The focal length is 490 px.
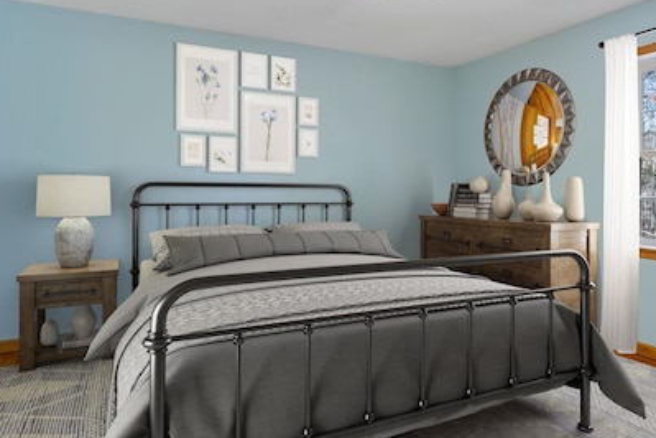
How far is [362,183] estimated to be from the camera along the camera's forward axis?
4.68 m

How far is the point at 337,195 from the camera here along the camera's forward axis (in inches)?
180

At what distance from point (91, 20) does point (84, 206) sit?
1449 mm

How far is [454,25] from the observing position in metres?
3.78

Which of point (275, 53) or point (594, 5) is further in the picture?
point (275, 53)

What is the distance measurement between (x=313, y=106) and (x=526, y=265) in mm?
2260

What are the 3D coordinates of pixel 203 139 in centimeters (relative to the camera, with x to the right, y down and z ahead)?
(-100, -65, 403)

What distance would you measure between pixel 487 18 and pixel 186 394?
3.35 metres

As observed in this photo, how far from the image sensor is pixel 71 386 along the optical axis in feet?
9.59

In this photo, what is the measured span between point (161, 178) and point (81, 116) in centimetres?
71

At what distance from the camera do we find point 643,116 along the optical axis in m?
3.51

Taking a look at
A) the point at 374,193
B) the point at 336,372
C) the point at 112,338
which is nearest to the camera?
the point at 336,372

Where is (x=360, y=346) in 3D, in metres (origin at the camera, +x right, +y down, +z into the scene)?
(0.12, 0.46, 1.78)

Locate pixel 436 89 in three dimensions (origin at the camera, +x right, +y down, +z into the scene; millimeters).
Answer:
(1131, -1339, 5039)

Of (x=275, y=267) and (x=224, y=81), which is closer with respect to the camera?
(x=275, y=267)

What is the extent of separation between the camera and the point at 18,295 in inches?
136

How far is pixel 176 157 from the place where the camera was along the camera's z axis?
156 inches

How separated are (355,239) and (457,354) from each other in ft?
5.54

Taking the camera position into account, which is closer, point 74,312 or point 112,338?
point 112,338

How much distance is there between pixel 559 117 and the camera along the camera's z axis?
12.9 feet

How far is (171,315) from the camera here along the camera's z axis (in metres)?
2.01

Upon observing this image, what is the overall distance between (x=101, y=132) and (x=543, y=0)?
10.8ft

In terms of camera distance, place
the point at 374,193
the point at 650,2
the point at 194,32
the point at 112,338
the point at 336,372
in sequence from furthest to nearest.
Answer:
the point at 374,193 > the point at 194,32 > the point at 650,2 > the point at 112,338 > the point at 336,372
